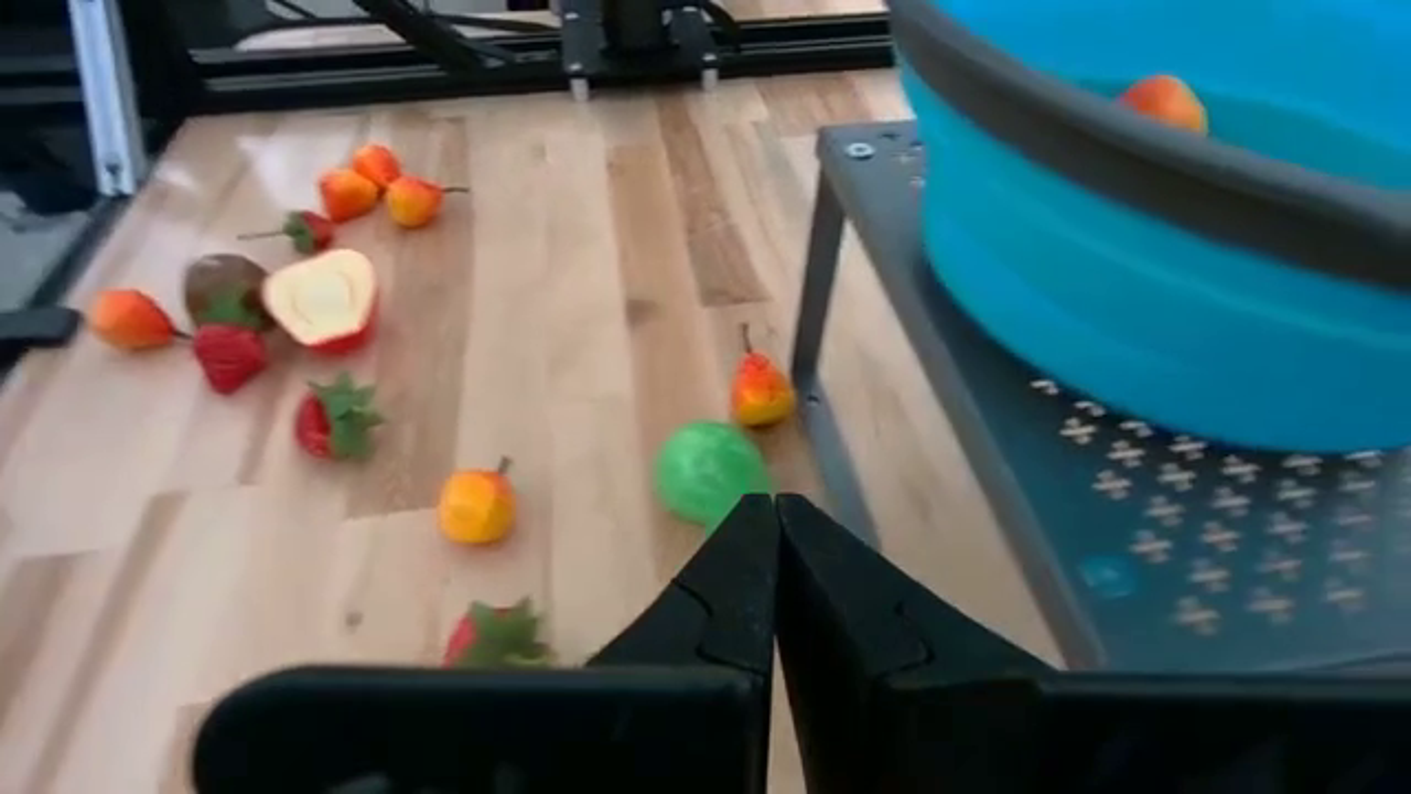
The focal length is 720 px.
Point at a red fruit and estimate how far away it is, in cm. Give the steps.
Location: (228, 345)
Edges: (217, 324), (246, 382)
Size in pixels = sqrt((246 - 217)**2 + (382 - 324)**2) = 65 px
Physical size ~ 3.1 cm
Depth = focal length * physical size / size in pixels = 720 * 3.1 / 65 = 34.3 cm
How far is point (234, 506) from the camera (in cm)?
31.9
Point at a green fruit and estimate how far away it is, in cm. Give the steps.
Location: (713, 470)
Edges: (664, 501), (750, 443)
Size in pixels = sqrt((750 - 664)**2 + (501 - 443)**2) = 104 px
Physical size ~ 4.6 cm
Depth = focal length * physical size / size in pixels = 720 * 4.6 / 104 = 31.8 cm
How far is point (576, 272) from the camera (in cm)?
43.3
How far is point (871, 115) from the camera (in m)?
0.571
